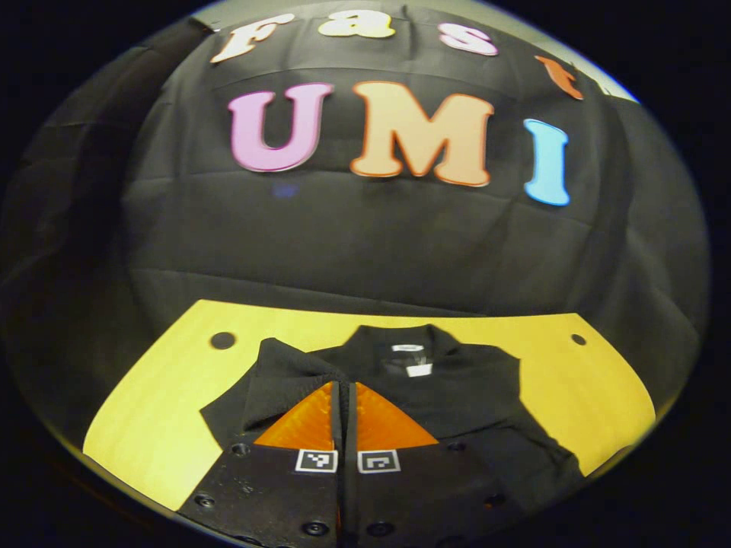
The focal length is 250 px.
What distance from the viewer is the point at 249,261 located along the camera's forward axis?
62.2 centimetres

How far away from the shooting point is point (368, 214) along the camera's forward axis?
558 mm

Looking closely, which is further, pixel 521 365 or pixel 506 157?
pixel 506 157

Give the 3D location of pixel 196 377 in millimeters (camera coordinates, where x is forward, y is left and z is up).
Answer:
(256, 242, -171)

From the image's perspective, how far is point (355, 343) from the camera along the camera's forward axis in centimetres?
38.8

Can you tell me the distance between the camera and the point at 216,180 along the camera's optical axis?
0.54m

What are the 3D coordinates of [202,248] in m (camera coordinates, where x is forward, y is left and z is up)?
(0.599, 0.485, 0.089)

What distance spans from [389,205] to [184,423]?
0.60m

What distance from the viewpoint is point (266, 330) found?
0.40 metres

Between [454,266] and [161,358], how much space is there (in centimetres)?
64.6

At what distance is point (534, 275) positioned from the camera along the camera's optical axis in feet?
1.71

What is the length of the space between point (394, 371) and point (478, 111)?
0.68 m

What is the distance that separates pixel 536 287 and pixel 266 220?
0.74 meters

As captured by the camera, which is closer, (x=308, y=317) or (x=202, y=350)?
(x=202, y=350)

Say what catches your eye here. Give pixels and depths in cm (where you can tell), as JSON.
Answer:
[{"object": "sleeve", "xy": [277, 385]}, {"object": "small white tag", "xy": [418, 370], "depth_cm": 33.2}, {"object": "garment", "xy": [462, 388], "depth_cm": 29.1}]

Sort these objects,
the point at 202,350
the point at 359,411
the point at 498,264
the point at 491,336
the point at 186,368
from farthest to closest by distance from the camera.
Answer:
1. the point at 498,264
2. the point at 491,336
3. the point at 202,350
4. the point at 186,368
5. the point at 359,411

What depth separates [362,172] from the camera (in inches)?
20.76

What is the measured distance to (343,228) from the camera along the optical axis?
576 millimetres
